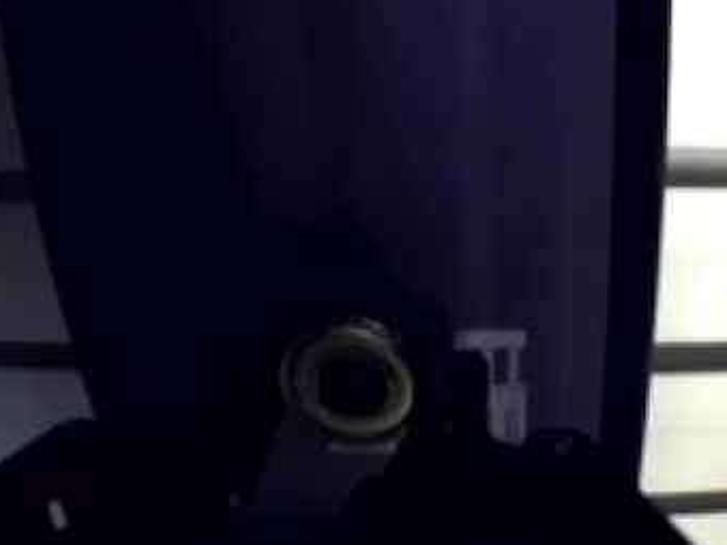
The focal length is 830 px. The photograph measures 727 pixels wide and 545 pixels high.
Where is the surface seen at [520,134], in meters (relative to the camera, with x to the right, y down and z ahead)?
(0.032, -0.029, 0.166)

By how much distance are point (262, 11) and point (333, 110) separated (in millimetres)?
26

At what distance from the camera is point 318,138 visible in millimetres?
173

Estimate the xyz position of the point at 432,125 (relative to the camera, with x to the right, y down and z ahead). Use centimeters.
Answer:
(1.4, -3.0, 16.8)

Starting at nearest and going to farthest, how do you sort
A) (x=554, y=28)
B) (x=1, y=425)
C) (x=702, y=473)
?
(x=554, y=28), (x=702, y=473), (x=1, y=425)

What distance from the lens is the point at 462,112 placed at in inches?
6.53

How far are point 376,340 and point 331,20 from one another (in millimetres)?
68

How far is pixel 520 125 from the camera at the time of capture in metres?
0.165

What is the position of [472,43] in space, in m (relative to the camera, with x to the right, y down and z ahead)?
(0.021, -0.046, 0.159)

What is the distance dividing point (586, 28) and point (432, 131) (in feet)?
0.125

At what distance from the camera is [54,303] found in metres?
0.211

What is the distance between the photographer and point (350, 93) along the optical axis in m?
0.168

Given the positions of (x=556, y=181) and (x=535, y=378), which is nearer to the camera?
(x=556, y=181)

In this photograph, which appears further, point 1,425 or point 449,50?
point 1,425

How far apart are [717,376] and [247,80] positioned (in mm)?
134

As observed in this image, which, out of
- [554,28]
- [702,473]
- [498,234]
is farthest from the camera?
[702,473]

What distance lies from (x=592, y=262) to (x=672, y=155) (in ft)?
0.099

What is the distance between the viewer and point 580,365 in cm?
18.8

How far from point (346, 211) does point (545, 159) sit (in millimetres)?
44

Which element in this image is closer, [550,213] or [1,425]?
[550,213]

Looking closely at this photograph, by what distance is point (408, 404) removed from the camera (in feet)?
0.590

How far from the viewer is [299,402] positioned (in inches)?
7.22

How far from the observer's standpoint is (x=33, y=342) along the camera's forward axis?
0.724ft
